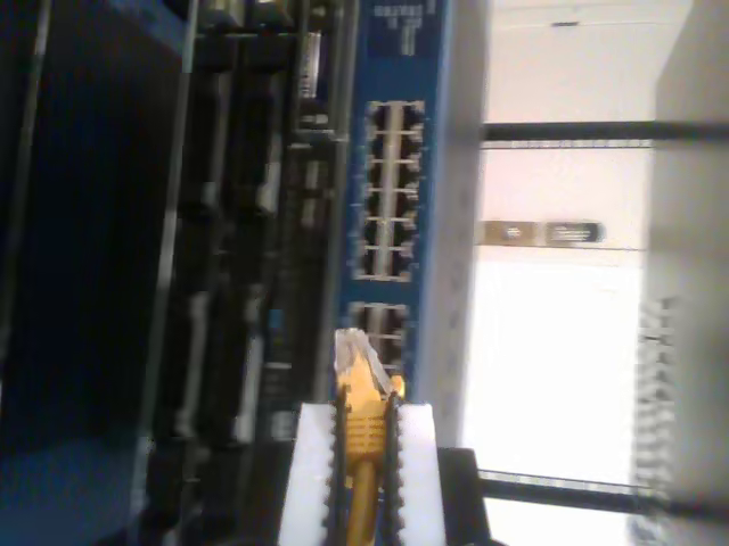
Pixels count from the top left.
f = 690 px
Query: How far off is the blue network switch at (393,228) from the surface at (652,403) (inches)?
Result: 15.8 in
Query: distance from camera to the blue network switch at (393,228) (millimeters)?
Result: 337 mm
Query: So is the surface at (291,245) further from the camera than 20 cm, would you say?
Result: yep
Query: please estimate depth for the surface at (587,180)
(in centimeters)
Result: 342.6 cm
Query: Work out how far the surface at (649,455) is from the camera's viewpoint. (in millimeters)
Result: 620 mm
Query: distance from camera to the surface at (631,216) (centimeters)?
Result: 332.1 cm
